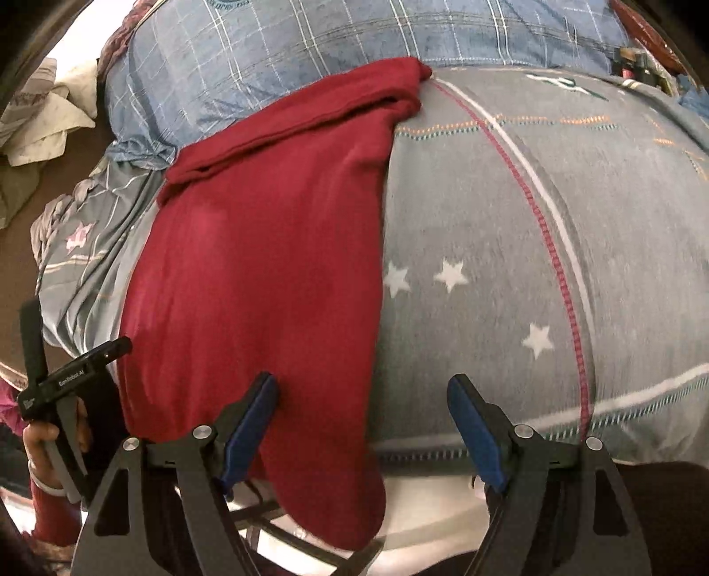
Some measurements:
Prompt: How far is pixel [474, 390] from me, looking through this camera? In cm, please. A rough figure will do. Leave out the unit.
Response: 9

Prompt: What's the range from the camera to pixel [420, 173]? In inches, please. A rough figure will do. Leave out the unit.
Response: 6

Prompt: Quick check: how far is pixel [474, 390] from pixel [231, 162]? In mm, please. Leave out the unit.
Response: 329

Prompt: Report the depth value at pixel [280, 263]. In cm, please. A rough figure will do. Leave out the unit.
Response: 16

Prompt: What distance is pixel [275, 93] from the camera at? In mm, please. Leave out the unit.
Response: 377

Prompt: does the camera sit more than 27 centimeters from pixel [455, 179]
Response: No

